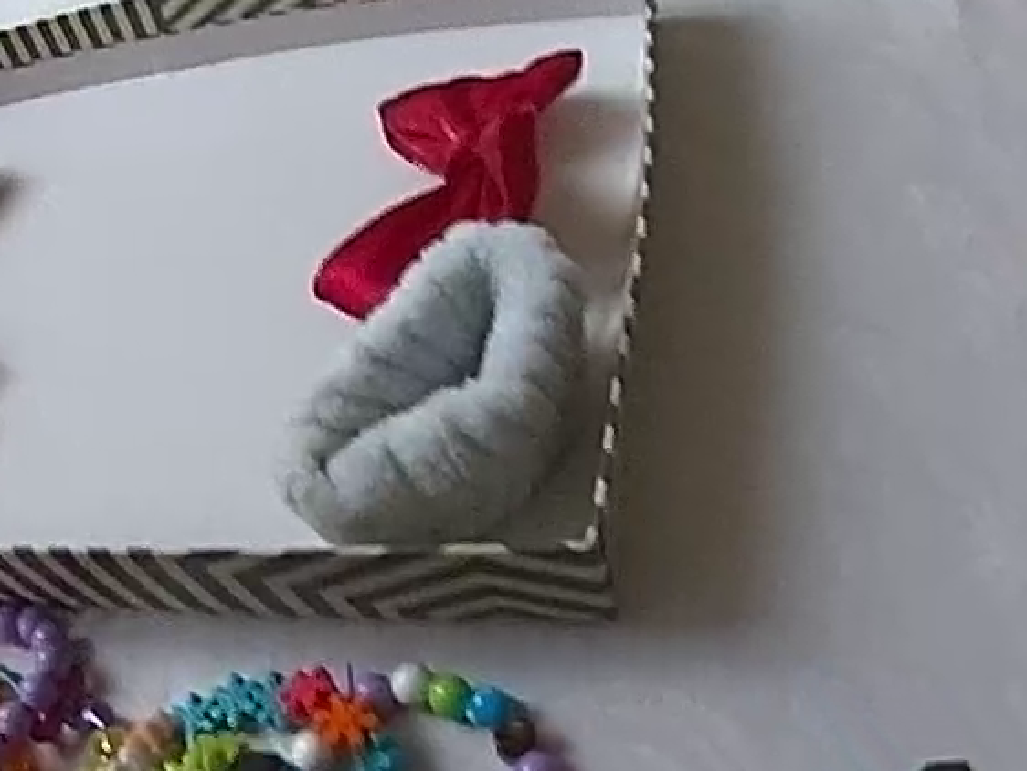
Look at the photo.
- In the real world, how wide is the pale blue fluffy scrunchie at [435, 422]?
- approximately 2.0 inches
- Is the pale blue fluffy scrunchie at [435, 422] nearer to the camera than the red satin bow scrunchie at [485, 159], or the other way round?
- the pale blue fluffy scrunchie
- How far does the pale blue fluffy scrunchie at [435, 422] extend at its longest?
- approximately 3.0 inches
